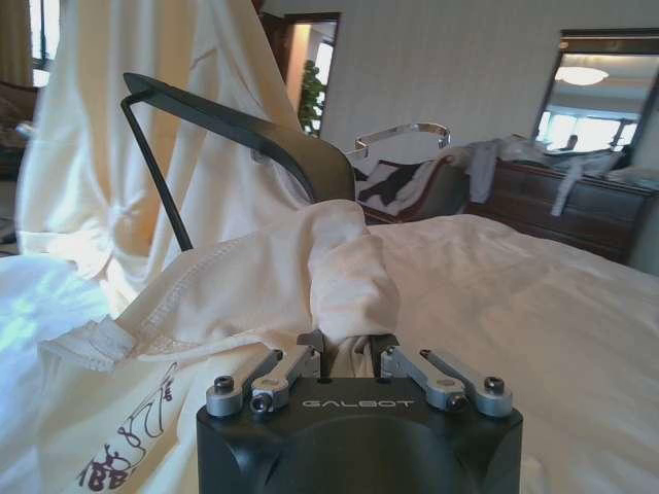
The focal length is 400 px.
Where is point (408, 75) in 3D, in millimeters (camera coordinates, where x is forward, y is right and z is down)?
(3965, 819, -1723)

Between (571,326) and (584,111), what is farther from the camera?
(584,111)

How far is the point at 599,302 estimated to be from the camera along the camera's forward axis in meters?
0.95

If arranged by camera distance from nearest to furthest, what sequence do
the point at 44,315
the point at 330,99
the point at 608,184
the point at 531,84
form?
the point at 44,315 < the point at 608,184 < the point at 531,84 < the point at 330,99

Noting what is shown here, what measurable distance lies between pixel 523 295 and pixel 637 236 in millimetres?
2258

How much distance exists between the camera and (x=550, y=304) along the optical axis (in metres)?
0.85

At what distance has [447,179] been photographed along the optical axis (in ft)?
10.46

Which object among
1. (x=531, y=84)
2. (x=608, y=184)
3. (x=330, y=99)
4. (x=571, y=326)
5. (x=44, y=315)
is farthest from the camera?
(x=330, y=99)

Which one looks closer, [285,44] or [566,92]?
[566,92]

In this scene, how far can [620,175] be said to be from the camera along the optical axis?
8.557ft

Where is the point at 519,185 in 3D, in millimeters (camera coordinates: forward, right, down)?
(2946, 1425, -472)

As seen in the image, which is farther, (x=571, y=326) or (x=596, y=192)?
(x=596, y=192)

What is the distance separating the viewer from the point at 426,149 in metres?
3.92

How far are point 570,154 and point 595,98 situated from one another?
1.880ft

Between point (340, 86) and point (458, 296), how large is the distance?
13.868 feet

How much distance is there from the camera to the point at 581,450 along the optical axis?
42.9 centimetres

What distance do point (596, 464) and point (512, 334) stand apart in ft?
0.92

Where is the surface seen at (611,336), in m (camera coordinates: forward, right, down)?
(0.748, 0.535, 0.161)

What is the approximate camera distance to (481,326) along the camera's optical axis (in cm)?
69.6

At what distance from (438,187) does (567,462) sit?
2.94 meters

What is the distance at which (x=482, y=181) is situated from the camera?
121.21 inches

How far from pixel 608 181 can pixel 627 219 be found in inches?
10.99

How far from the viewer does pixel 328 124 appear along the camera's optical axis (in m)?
4.69
